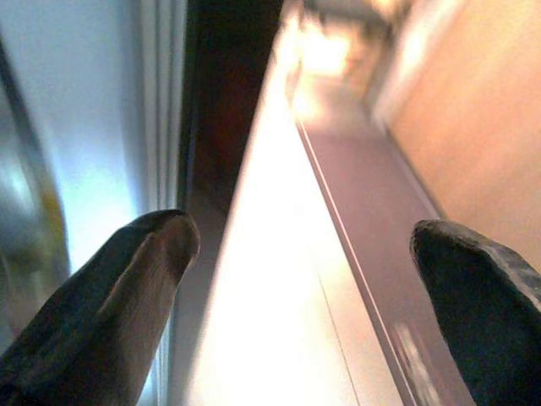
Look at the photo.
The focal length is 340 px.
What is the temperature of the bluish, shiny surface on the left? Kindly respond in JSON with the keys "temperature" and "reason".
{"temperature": null, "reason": "The temperature of the surface cannot be determined from a photograph."}

Measure the straight-line distance from the point at (279, 279) to the point at (162, 263). Answer in a sentence.
In the real scene, the point at (279, 279) and the point at (162, 263) are separated by 85.1 cm, point to point.

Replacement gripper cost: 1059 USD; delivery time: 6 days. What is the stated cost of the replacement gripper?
The stated cost of the replacement gripper is 1059 USD.

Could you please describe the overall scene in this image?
The photograph is blurred and shows two dark gripper fingers at the lower left and lower right. Between them, a bright, pale surface runs beside a brownish strip towards a warm glow at the top. A bluish, shiny area is visible on the left, and an orange-brown surface is on the right.

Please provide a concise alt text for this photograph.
A blurry, tilted view past two dark gripper fingers shows a long pale surface, an orange-brown panel and a bluish reflective area.

